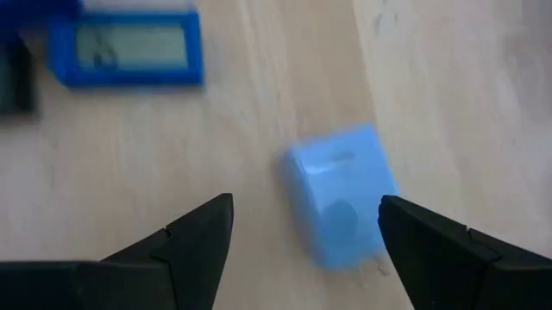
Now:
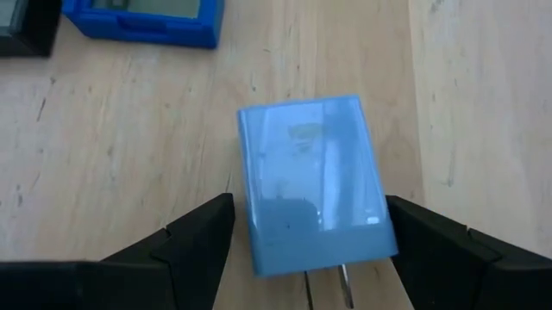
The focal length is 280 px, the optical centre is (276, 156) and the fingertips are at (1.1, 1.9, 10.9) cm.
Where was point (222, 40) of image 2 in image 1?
[207, 80]
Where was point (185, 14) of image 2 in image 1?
[175, 65]
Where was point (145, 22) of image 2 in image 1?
[137, 77]
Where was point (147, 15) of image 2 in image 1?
[140, 72]
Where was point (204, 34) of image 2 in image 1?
[193, 78]
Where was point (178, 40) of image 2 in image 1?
[168, 85]
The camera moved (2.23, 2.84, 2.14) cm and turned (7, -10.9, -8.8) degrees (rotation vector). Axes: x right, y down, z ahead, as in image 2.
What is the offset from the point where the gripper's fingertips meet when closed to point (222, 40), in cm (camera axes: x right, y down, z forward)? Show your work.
Same point in image 1: (207, 80)
Lens distortion: small
Corrected for the turn = (207, 80) rotated by (-7, 10.9, 8.8) degrees = (272, 112)
Shift in y = 112 - 40 = 72 px
Pixels from centre = 112 - 156 = -44 px
Depth = (focal length · move down - pixels from centre · move ahead) / shift = (280 · 2.84 - (-44) · 2.14) / 72 = (795.2 - (-94.16)) / 72 = 889.36 / 72 = 12.4 cm
Right of the camera = (x - centre x) · depth / focal length = (222 - 276) · 12.4 / 280 = -2.4 cm
Down from the camera = (y - centre y) · depth / focal length = (40 - 156) · 12.4 / 280 = -5.1 cm
From the fingertips = (right, down, depth) - fingertips = (-2.4, -5.1, 12.4) - (1.1, 1.9, 10.9) = (-3.5, -7.0, 1.5) cm
Would closing now pinch that exact spot? no
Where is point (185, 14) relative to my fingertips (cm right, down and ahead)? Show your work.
Same point in image 1: (175, 65)
Lens distortion: small
Corrected for the turn = (175, 65) rotated by (-7, 10.9, 8.8) degrees = (245, 95)
Shift in y = 95 - 14 = 81 px
Pixels from centre = 95 - 156 = -61 px
Depth = (focal length · move down - pixels from centre · move ahead) / shift = (280 · 2.84 - (-61) · 2.14) / 81 = (795.2 - (-130.54)) / 81 = 925.74 / 81 = 11.4 cm
Right of the camera ≈ -3.8 cm
Down from the camera ≈ -5.9 cm
From the fingertips = (right, down, depth) - fingertips = (-3.8, -5.9, 11.4) - (1.1, 1.9, 10.9) = (-4.9, -7.8, 0.5) cm
Would closing now pinch that exact spot? no
